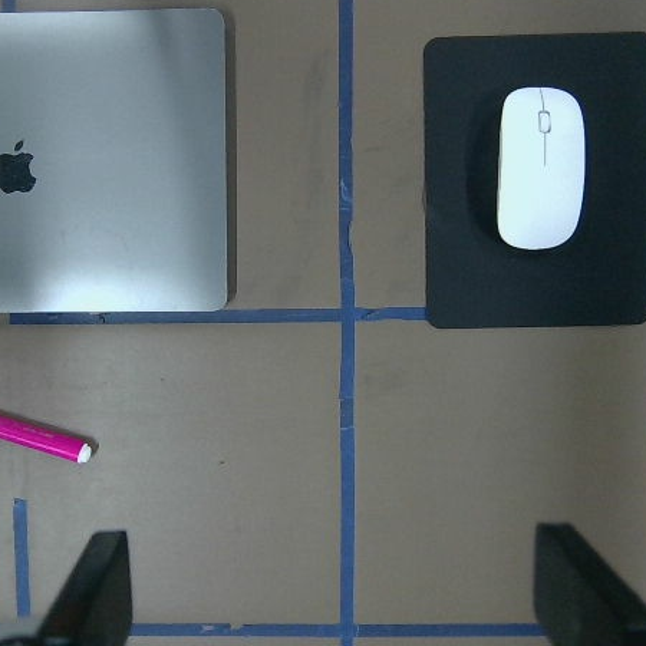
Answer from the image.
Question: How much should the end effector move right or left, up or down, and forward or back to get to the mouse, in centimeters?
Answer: right: 16.7, up: 14.2, forward: 31.4

